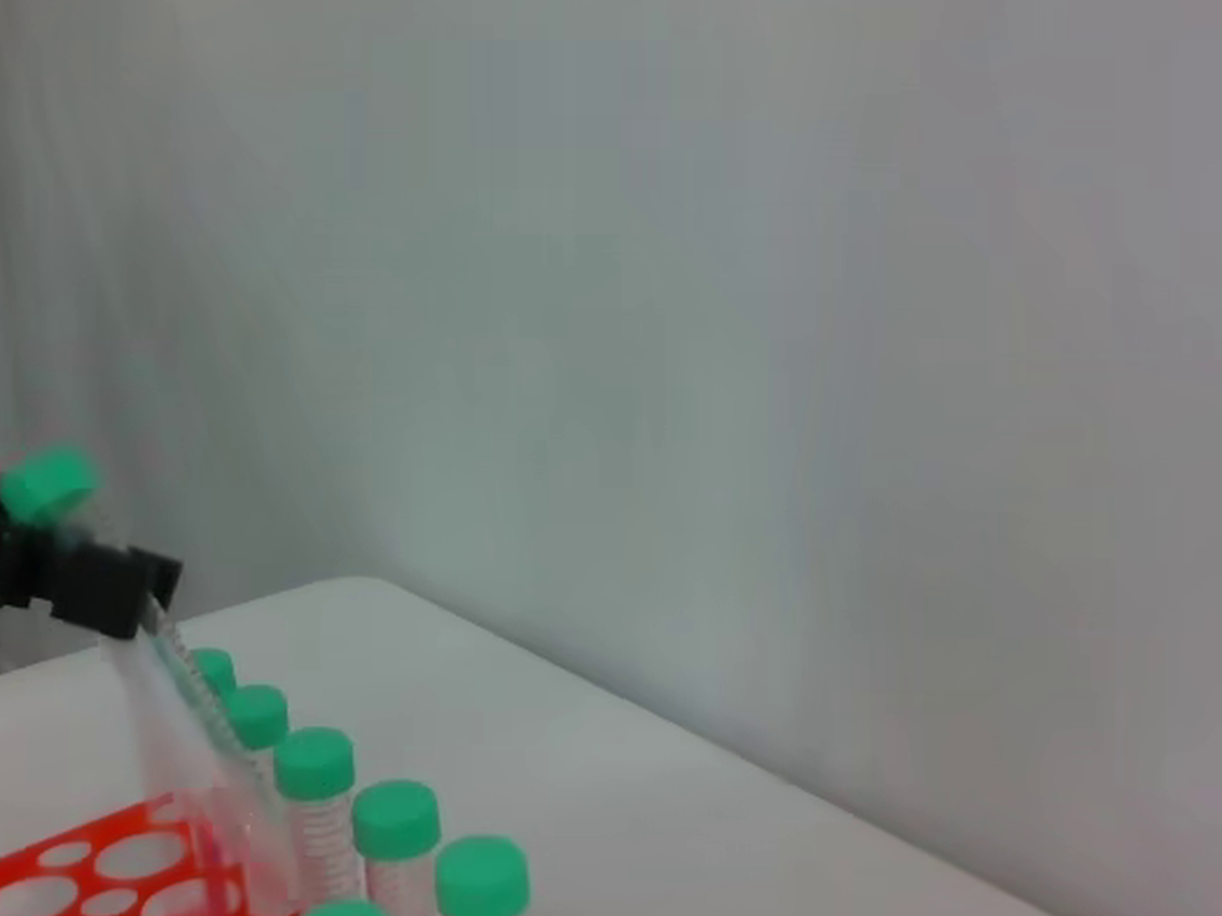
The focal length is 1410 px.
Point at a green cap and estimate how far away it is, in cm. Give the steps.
Location: (482, 877)
Opposite edges: (435, 882), (529, 882)
Span in pixels = 529 - 435 = 94 px
Real span: about 1.9 cm
Distance from the camera = focal length * real span / span in pixels = 1410 * 1.9 / 94 = 28.5 cm
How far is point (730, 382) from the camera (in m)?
0.508
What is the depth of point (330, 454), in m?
0.756
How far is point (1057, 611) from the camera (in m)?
0.422
